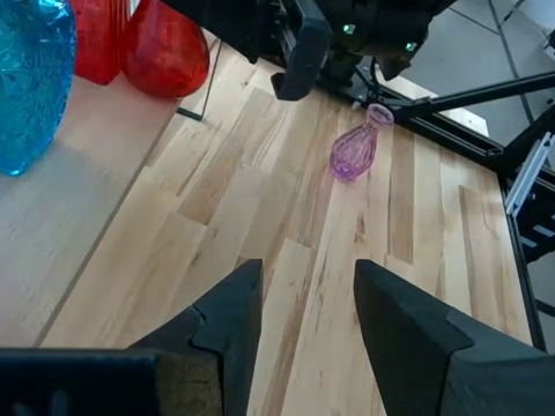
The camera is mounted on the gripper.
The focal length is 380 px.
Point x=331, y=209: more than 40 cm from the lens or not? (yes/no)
Yes
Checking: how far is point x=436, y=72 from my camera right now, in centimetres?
In this image, the depth of point x=436, y=72 is roughly 304 cm.
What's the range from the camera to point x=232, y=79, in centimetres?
In camera coordinates, point x=232, y=79 has a depth of 61 cm.
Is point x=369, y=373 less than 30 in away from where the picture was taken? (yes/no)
Yes
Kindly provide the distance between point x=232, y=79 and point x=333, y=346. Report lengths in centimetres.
Straight-line distance, point x=232, y=79 to point x=333, y=346: 43 cm.
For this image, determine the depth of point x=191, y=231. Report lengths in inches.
Point x=191, y=231 appears at a camera distance of 16 in.
